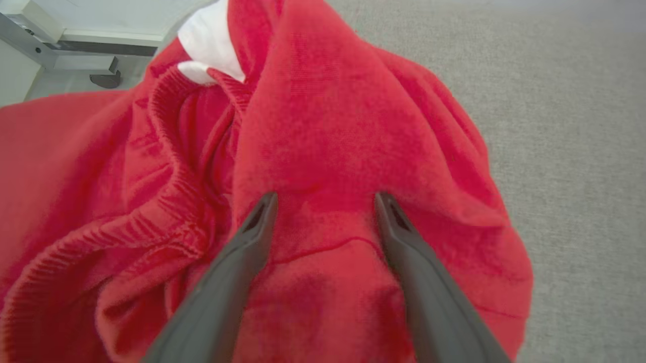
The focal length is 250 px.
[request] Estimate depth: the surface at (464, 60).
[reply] 4.1 in
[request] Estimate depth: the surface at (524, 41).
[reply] 3.9 in
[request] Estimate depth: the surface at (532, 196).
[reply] 3.4 in
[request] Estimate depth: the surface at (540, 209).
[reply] 3.4 in
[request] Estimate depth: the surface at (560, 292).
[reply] 3.1 in
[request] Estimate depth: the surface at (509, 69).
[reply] 3.9 in
